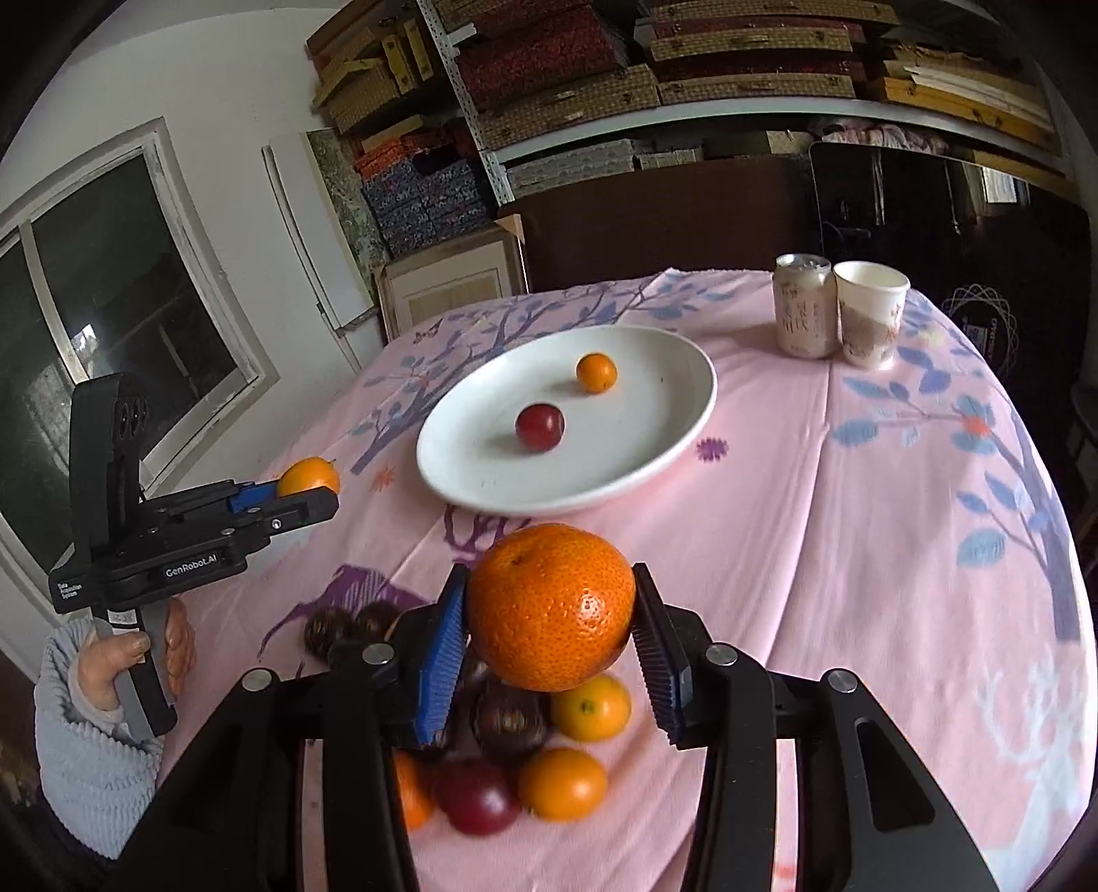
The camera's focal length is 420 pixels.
In a mirror-image copy of this photo, is the cup to the right or left of the round orange fruit seen at (550, 593)?
Answer:
left
If arms enter from the left and right edges of the photo and the nearer arm always does the grasp, should the right arm take the cup?
Answer:
yes
Imagine walking toward the camera from a point far beyond both objects along its line of sight. Which would you reach first, the round orange fruit seen at (550, 593) or the cup?
Answer:
the cup
Ranked by vertical place in the image, with rank 1 nearest the top edge, which of the round orange fruit seen at (550, 593) or the cup has the lower-numbered rank?
Answer:
the cup
